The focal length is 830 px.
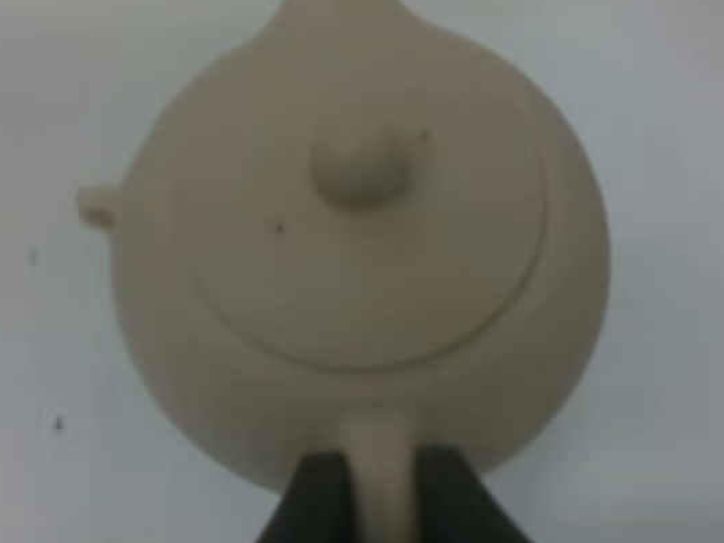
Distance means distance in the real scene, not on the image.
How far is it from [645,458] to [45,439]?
238 mm

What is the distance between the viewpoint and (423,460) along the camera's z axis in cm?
11.0

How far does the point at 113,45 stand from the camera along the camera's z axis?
0.366 m

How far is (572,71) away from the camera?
40.5cm

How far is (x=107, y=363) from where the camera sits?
1.051 feet

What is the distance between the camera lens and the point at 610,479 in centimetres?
33.9

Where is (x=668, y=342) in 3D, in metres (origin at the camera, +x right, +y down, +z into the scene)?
(0.133, 0.031, 0.364)

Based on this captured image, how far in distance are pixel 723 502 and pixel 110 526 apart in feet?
0.797

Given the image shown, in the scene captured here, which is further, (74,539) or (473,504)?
(74,539)

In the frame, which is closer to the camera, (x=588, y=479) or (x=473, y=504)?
(x=473, y=504)

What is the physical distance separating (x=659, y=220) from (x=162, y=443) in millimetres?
240

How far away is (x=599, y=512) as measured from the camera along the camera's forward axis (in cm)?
33.3

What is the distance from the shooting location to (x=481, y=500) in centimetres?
9.9

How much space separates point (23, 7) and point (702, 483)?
0.354 metres

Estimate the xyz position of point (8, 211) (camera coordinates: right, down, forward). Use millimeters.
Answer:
(-143, -24, 334)

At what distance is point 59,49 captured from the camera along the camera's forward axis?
361 mm

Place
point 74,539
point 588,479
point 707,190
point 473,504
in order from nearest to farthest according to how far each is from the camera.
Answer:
1. point 473,504
2. point 74,539
3. point 588,479
4. point 707,190
